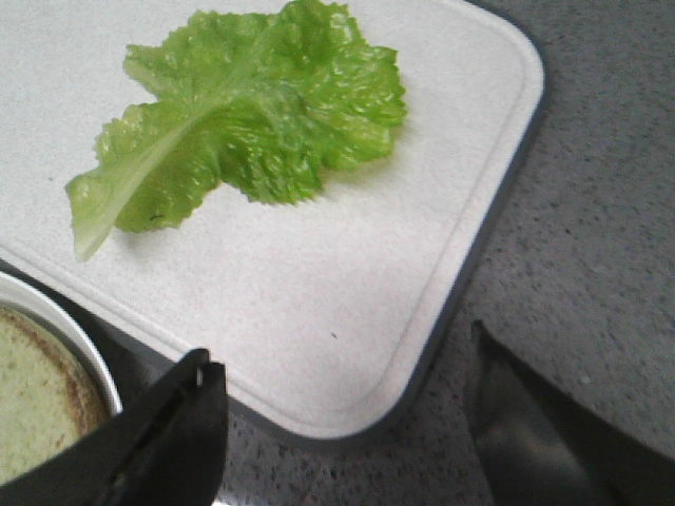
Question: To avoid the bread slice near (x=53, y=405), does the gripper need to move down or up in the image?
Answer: up

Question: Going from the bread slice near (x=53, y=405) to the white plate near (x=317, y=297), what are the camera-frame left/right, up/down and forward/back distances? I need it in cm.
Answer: right by 9.3 cm; up by 3.4 cm; forward by 4.0 cm

